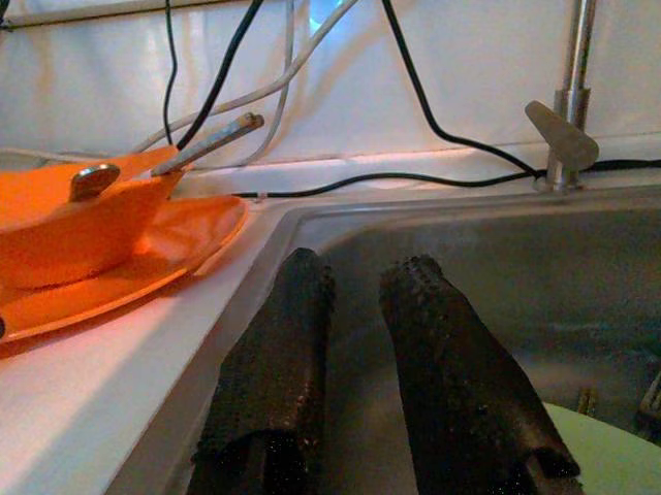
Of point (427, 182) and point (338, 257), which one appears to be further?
point (427, 182)

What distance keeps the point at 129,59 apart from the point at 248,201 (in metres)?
0.187

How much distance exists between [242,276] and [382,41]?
266 millimetres

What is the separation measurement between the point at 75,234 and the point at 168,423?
5.37 inches

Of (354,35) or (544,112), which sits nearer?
(544,112)

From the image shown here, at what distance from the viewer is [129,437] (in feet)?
0.466

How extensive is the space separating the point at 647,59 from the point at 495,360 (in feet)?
1.530

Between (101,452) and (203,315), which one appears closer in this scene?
(101,452)

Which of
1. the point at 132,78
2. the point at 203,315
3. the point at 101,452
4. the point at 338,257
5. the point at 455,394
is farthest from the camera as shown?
the point at 132,78

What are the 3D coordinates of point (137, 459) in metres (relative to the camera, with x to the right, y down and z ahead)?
(-0.061, 0.069, 0.129)

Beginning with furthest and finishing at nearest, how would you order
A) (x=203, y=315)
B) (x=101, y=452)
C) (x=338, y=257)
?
(x=338, y=257)
(x=203, y=315)
(x=101, y=452)

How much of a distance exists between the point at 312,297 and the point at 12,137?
1.749 ft

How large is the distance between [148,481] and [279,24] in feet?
1.261

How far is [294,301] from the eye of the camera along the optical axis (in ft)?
0.253

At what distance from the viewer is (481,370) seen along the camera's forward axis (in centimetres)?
6.2

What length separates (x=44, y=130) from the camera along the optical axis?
0.451 m

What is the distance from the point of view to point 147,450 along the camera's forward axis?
0.132m

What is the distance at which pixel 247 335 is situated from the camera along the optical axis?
0.072 m

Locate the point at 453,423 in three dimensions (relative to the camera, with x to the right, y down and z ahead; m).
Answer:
(0.018, 0.027, 0.061)

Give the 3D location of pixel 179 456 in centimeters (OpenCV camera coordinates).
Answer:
(-4.8, 6.8, 12.9)

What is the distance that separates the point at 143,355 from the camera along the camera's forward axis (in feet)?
0.627

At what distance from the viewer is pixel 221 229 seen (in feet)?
0.985

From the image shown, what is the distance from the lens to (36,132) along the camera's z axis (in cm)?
45.2
